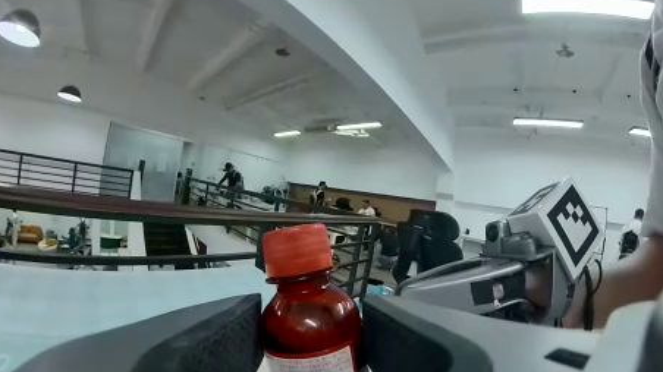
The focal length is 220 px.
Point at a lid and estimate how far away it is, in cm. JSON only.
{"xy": [299, 249], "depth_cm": 8.9}
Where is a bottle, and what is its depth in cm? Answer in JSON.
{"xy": [311, 325], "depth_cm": 8.1}
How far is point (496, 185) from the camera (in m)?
4.033
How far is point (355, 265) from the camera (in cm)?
208.5
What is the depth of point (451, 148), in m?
4.260
